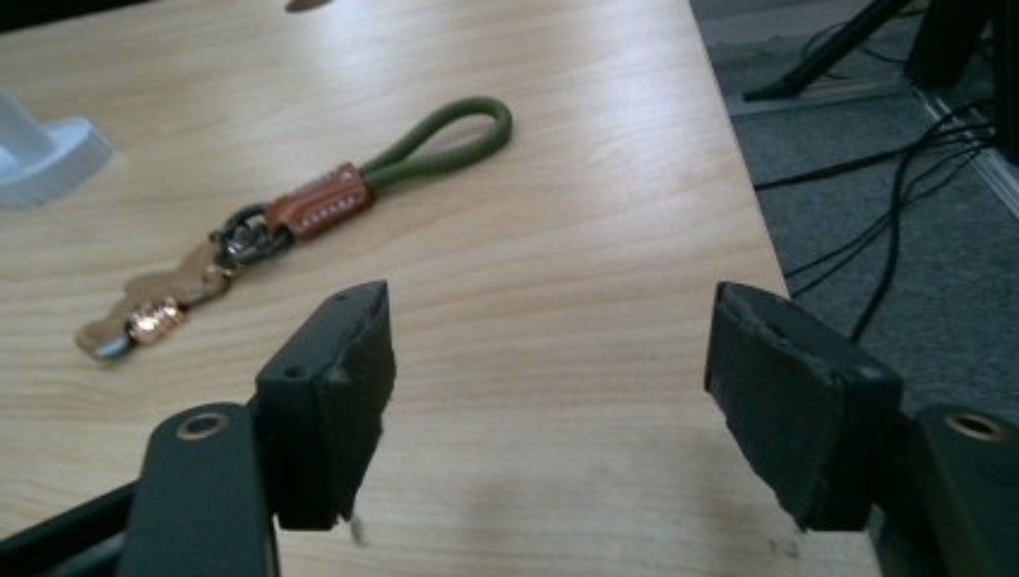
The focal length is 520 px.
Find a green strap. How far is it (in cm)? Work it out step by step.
Position in the image: (390, 167)
Opposite edges: (364, 181), (508, 109)
Apparent size = √((508 - 364)² + (181 - 109)²) = 161 px
True size ≈ 6.6 cm
Distance from the camera = focal length × true size / apparent size = 520 × 6.6 / 161 = 21.3 cm
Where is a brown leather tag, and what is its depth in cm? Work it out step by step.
Position in the image: (330, 198)
Opposite edges: (269, 231), (361, 182)
Apparent size = √((361 - 269)² + (231 - 182)²) = 104 px
True size ≈ 3.8 cm
Distance from the camera = focal length × true size / apparent size = 520 × 3.8 / 104 = 19.0 cm
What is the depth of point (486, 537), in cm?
11.6
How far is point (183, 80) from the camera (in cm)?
33.9
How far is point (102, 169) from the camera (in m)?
0.28
